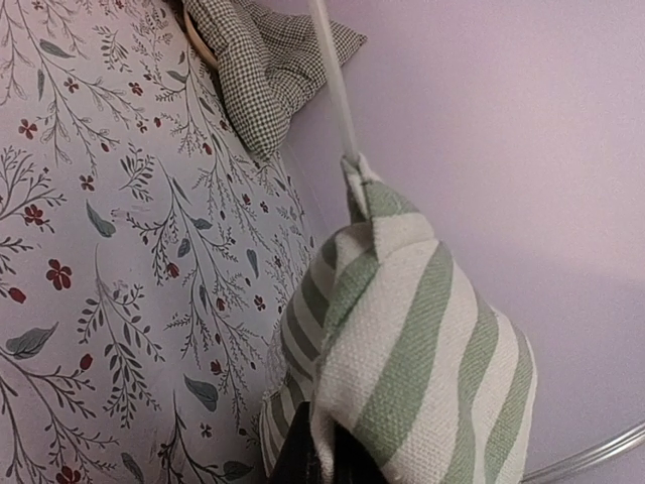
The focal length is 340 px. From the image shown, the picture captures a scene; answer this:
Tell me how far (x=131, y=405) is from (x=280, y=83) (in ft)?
1.554

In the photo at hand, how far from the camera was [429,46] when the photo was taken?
1.735 feet

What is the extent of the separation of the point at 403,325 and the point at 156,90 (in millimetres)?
336

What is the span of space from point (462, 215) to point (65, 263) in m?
0.520

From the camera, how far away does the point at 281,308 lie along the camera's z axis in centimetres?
36.1

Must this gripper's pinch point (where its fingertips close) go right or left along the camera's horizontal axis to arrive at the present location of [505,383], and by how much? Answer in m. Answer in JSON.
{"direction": "right", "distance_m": 0.042}

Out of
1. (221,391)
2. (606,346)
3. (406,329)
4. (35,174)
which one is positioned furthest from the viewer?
(606,346)

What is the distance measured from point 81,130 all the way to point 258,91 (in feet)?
0.820

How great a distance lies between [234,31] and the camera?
0.361 meters

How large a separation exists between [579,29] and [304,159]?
0.597 meters

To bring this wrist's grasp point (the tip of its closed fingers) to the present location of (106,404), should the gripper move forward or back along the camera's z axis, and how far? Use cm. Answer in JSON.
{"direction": "forward", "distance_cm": 4.6}

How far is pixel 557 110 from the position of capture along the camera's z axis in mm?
465

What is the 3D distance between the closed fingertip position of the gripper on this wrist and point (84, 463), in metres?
0.128

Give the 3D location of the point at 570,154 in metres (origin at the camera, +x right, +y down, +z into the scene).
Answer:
(0.413, -0.143, 0.461)

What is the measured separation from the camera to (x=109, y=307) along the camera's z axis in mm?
169

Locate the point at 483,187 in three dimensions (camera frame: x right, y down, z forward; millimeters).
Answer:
(256, -86, 510)

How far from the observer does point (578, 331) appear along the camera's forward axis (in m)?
0.458

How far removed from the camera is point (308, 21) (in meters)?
0.528

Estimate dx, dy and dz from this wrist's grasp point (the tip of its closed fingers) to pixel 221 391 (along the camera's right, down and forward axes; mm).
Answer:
(-76, 57, 131)

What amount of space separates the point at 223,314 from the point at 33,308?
0.157 metres

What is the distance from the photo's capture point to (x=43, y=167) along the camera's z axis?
0.153 m

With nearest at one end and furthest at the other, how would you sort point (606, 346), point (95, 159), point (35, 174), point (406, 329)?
point (406, 329) → point (35, 174) → point (95, 159) → point (606, 346)

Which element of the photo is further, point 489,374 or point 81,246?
point 81,246

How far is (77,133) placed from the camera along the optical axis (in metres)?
0.184

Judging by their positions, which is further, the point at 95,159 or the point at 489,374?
the point at 95,159

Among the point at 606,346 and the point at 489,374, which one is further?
the point at 606,346

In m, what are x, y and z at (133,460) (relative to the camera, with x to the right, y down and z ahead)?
(-0.101, 0.116, 0.136)
